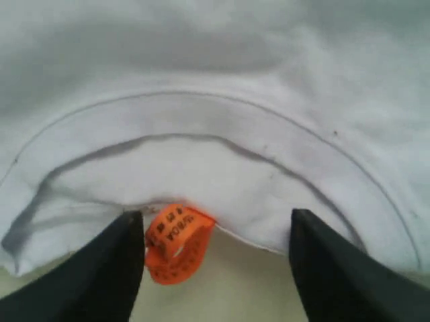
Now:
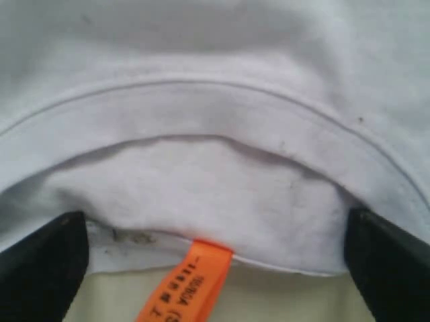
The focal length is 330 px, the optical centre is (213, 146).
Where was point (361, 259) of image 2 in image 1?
on the gripper
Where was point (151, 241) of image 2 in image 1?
[154, 211]
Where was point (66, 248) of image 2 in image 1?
on the gripper
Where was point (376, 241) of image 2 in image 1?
on the gripper
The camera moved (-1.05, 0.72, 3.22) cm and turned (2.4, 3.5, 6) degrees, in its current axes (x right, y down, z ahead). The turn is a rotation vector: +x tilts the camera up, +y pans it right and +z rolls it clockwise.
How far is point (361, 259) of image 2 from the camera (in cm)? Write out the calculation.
Match in image 1: it moves with the camera, so can't triangulate
Estimated depth ≈ 10.9 cm
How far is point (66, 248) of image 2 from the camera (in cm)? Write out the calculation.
Match in image 1: it moves with the camera, so can't triangulate
Estimated depth ≈ 10.4 cm
